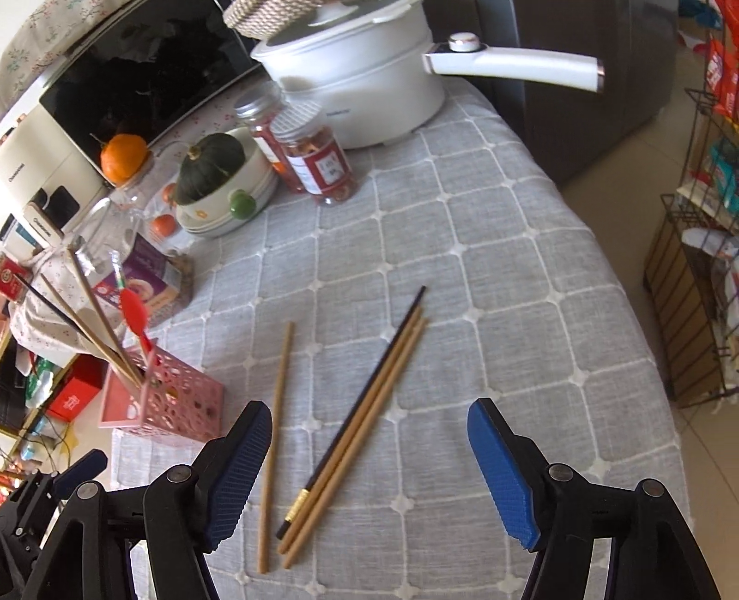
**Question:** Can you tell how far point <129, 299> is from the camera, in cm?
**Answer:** 19.1 cm.

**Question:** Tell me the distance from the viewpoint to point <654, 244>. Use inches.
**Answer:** 16.4 in.

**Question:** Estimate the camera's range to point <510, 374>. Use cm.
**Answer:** 23.8 cm.

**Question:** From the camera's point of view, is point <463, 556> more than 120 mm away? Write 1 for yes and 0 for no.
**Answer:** 1

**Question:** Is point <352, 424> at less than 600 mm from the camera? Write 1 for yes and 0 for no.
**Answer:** 1

